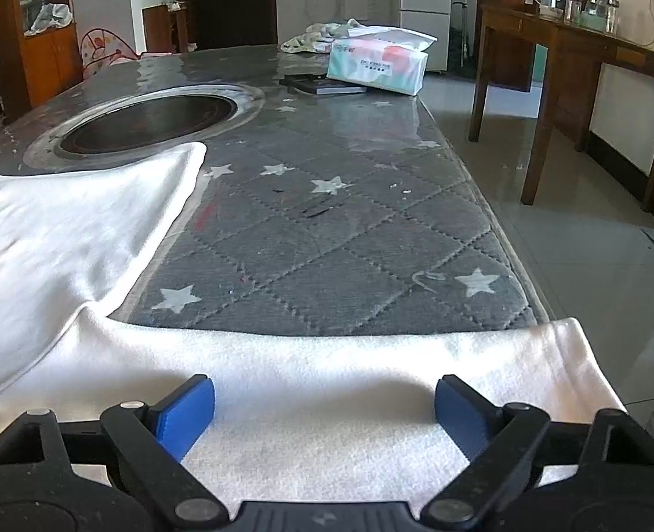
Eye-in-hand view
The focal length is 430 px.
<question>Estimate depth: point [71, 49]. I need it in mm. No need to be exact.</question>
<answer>~2907 mm</answer>
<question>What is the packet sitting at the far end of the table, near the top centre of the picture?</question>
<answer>A pack of tissues</answer>
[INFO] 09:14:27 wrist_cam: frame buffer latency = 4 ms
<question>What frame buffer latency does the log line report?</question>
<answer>4 ms</answer>
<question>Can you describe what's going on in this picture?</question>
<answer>A black gripper with blue pads is positioned at the edge of a table, in front of a white cloth draped over a grey quilted cover. The table has a dark round inset and a soft tissue pack at its far end. Behind it is a room with a shiny tiled floor and wooden furniture.</answer>
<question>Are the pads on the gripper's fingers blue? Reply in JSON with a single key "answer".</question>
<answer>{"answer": "yes"}</answer>
